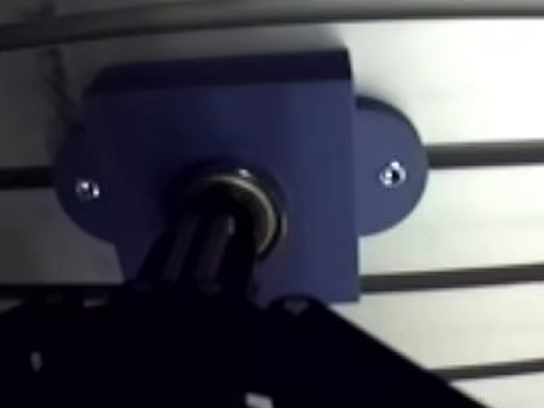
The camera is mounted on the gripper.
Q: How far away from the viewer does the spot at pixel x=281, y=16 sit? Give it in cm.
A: It's roughly 19.2 cm from the lens.
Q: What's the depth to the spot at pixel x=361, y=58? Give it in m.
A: 0.193 m.
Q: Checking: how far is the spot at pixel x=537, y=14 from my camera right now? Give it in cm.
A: Looks like 18.4 cm.
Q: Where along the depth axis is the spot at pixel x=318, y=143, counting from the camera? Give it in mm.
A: Its depth is about 180 mm.
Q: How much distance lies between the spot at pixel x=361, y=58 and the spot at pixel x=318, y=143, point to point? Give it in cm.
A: About 3.2 cm, straight-line.
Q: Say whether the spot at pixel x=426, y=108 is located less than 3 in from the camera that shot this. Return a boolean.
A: false
